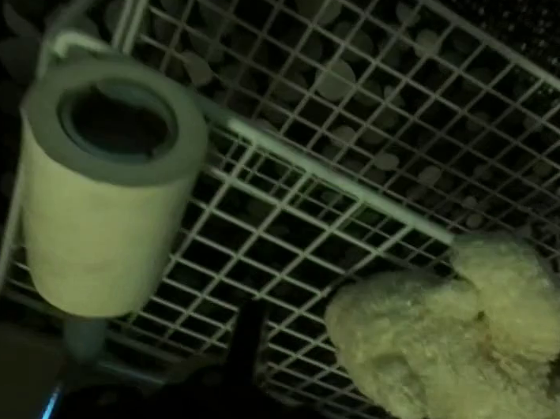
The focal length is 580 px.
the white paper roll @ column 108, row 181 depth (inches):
8.0
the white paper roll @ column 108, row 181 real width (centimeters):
6.1
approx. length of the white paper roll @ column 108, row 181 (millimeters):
115
